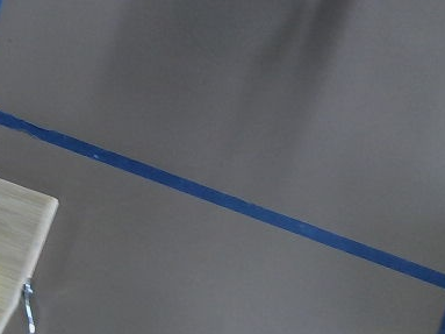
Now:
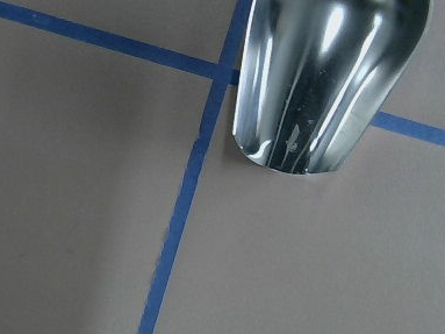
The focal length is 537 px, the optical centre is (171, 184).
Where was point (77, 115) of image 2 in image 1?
[332, 314]
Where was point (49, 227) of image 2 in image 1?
out of view
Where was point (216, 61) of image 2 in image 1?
out of view
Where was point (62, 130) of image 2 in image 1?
[317, 326]
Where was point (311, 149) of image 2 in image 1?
out of view
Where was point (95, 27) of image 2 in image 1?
[354, 239]
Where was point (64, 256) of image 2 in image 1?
out of view
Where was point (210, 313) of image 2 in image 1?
out of view
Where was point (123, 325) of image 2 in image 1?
out of view
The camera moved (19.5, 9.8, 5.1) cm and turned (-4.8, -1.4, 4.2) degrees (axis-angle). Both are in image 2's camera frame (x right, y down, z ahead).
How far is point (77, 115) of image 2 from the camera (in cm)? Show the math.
In image 1: (332, 314)
Lens distortion: small
With the camera's turn undone = (332, 314) rotated by (4.8, 1.4, -4.2) degrees = (351, 256)
Parallax in x = 351 - 77 = 274 px
Pixels from centre = 351 - 171 = 180 px
Depth = (focal length × move right - pixels from centre × move ahead) / parallax = (537 × 19.5 - 180 × 5.1) / 274 = (10471.5 - 918) / 274 = 9553.5 / 274 = 34.9 cm
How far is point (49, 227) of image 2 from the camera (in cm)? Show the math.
In image 1: out of view, so can't triangulate
Depth ≈ 35.4 cm
